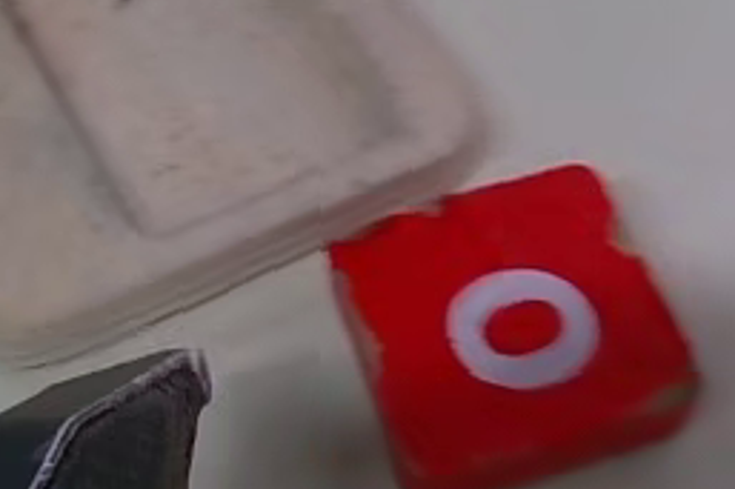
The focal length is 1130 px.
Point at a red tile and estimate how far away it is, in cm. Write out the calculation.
Position in the image: (524, 353)
Edge pixels: (369, 380), (653, 285)
Size in pixels = √((653 − 369)² + (380 − 285)²) = 299 px
Physical size ≈ 3.0 cm
Depth = focal length × physical size ÷ size in pixels = 1130 × 3.0 ÷ 299 = 11.3 cm
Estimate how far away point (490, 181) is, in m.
0.13
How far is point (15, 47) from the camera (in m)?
0.13
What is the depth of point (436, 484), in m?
0.11
